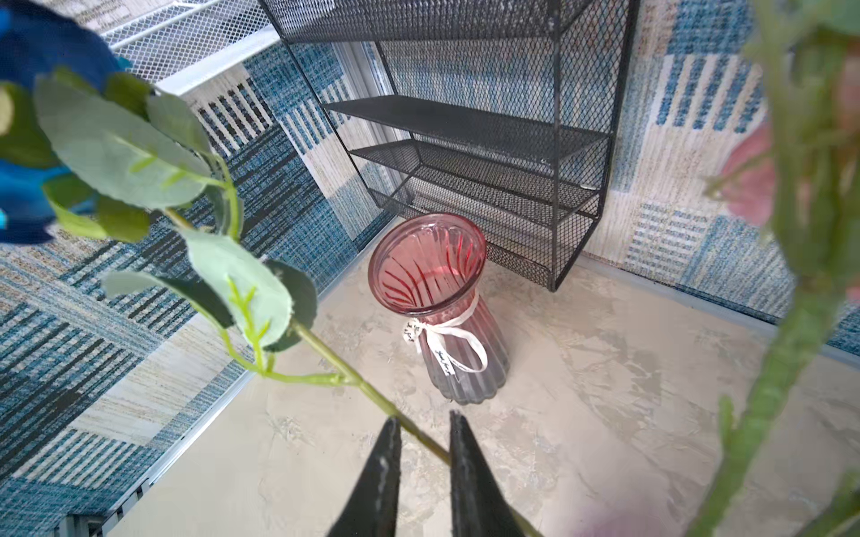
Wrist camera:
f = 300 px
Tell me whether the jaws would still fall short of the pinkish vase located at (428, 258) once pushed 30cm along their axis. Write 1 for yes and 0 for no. 0
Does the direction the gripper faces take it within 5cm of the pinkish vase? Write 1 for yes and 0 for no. 1
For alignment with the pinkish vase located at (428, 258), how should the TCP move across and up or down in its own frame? right: 0.6cm; down: 3.5cm
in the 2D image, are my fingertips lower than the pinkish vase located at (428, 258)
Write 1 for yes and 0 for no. 1
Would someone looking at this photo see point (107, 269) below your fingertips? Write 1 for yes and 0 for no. 0
